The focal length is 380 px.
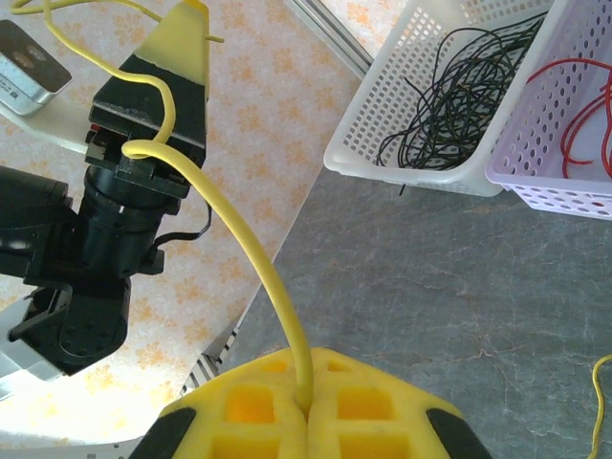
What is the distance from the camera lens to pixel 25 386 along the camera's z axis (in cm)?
30.0

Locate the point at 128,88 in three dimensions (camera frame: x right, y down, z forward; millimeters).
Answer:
(-94, -72, 193)

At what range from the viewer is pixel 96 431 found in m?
0.694

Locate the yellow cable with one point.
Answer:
(251, 251)

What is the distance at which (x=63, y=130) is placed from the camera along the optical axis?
0.235 metres

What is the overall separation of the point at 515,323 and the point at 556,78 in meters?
0.244

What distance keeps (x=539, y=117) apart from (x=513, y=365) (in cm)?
24.0

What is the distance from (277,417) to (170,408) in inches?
0.73

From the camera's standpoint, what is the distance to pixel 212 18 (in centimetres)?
68.2

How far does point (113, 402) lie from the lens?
702 millimetres

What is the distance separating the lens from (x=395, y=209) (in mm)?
540

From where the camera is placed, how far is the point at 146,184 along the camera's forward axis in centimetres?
22.6

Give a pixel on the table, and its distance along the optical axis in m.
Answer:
(459, 287), 0.408 m

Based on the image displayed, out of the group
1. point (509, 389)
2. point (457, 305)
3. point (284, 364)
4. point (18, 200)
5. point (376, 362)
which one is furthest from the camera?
point (376, 362)

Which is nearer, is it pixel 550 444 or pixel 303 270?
pixel 550 444

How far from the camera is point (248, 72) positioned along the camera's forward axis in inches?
28.80

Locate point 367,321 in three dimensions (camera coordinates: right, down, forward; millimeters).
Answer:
(75, 123, 483)

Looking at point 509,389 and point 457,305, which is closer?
point 509,389

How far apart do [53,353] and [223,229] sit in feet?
1.573
